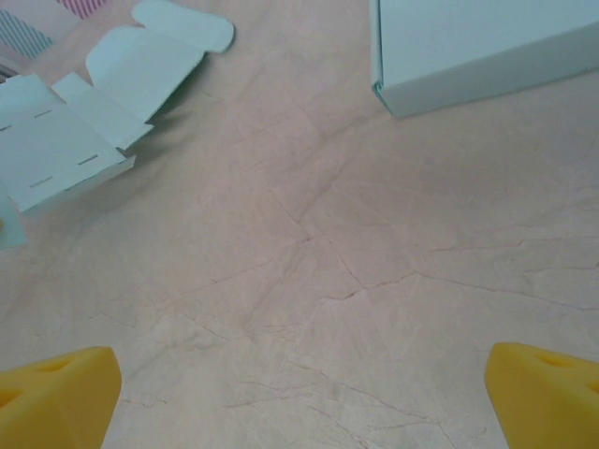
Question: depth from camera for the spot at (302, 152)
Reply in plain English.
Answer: That's 29.9cm.

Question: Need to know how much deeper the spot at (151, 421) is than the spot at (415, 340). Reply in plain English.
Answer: Estimated 10.0cm.

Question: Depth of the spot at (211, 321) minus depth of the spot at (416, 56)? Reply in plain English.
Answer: 9.4cm behind.

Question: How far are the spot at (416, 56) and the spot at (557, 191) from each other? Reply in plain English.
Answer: Roughly 11.1cm.

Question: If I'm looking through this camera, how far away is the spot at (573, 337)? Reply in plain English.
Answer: Roughly 18.4cm from the viewpoint.

